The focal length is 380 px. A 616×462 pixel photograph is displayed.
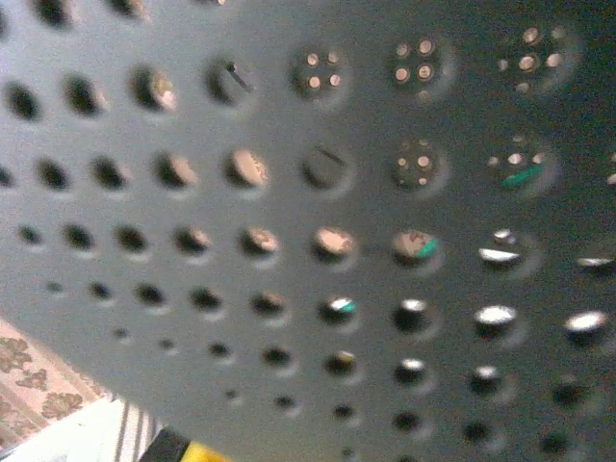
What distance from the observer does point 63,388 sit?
2.068ft

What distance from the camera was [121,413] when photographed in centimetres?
60.3

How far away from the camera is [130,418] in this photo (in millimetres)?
587

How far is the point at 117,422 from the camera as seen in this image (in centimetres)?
58.9

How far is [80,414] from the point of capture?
640mm

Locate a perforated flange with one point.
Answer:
(289,192)
